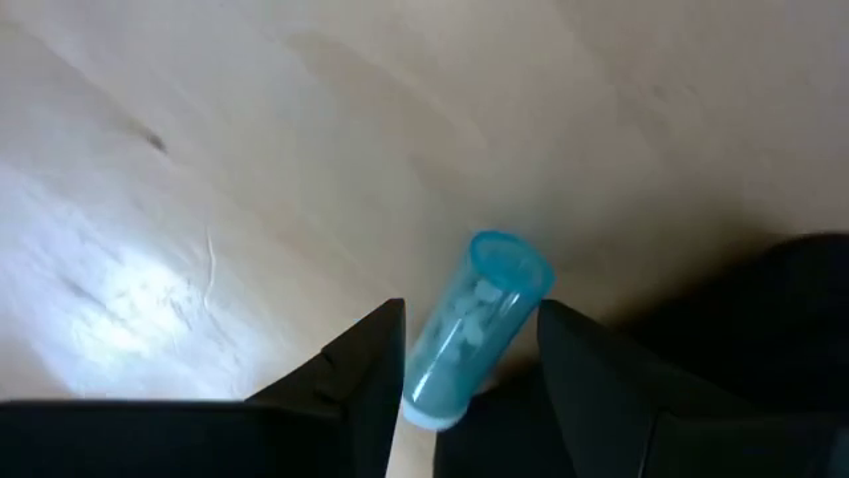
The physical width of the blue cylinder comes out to 2.0 cm.
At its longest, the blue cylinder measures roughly 5.7 cm.
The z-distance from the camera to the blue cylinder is 10.2 cm.
